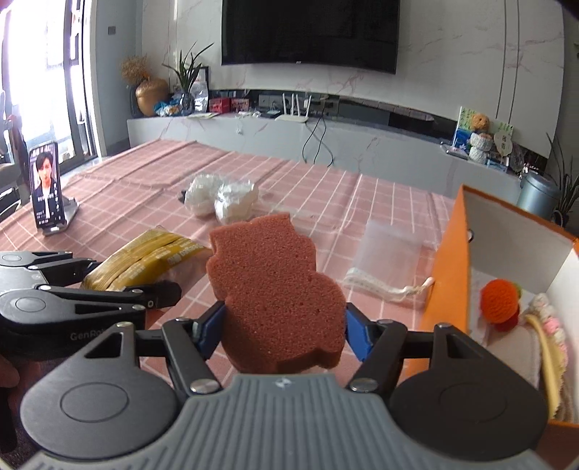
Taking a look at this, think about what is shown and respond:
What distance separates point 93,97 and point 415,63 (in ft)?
8.525

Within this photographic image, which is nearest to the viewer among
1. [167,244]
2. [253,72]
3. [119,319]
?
[119,319]

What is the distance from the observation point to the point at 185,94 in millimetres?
1804

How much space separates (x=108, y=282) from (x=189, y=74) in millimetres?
2174

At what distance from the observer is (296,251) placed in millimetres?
153

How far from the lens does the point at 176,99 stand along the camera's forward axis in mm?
1939

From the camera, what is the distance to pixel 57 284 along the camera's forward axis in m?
0.148

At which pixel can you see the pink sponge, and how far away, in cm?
[278, 289], 13.4 cm

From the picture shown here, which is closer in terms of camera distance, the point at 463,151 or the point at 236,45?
the point at 463,151

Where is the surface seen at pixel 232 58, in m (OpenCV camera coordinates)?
(-0.376, -1.314, 1.582)

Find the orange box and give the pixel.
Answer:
(448, 274)

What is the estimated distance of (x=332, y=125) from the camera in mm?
1525

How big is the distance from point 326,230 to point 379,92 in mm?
1508

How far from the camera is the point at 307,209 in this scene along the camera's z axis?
0.457 metres

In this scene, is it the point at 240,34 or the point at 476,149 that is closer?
the point at 476,149

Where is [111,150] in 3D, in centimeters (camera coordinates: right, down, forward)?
(-171.5, -91.4, 215.2)

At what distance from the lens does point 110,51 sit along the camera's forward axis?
1625mm

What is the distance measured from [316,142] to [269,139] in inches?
12.37

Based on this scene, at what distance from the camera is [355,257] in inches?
13.85
